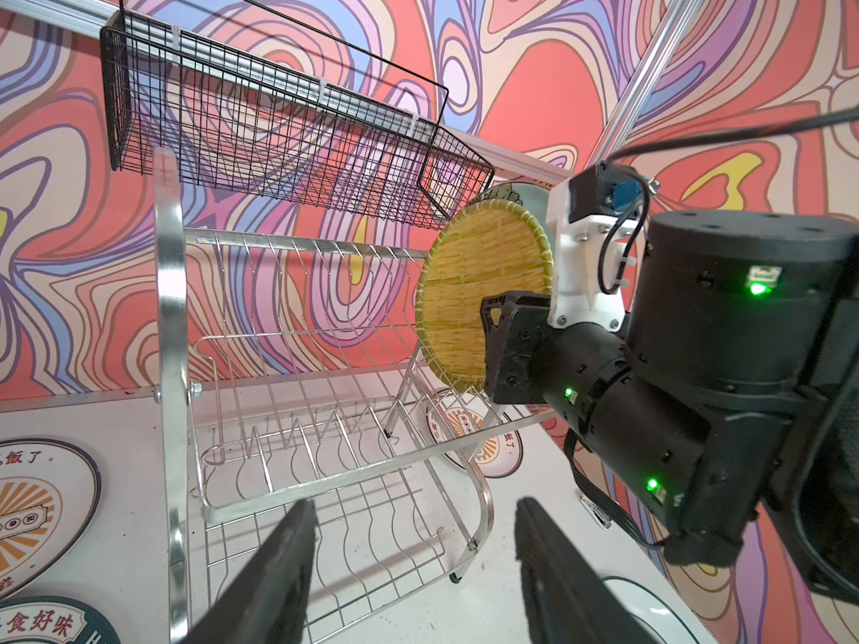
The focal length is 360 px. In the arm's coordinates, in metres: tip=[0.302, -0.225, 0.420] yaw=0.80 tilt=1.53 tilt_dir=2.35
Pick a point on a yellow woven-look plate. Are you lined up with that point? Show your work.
Yellow woven-look plate: at (489, 256)
Going straight down, the gripper lands: below the image
Offset right in the image ≈ 0.091 m
Offset up in the image ≈ 0.299 m
Image right, in the arm's axes = (cos(yaw), sin(yaw)) = (cos(0.80), sin(0.80)) = (0.697, 0.717)
Image up, in the arm's axes = (-sin(yaw), cos(yaw)) = (-0.717, 0.697)
Move = offset right × image right + offset up × image up = 0.091 × (0.697, 0.717) + 0.299 × (-0.717, 0.697) = (-0.151, 0.274) m
Target = tip + move = (0.302, -0.225) + (-0.151, 0.274) = (0.151, 0.049) m
Distance to move = √((-0.151)² + 0.274²) = 0.313 m
Lined up (within 0.02 m)? 0.313 ≥ 0.02, so no
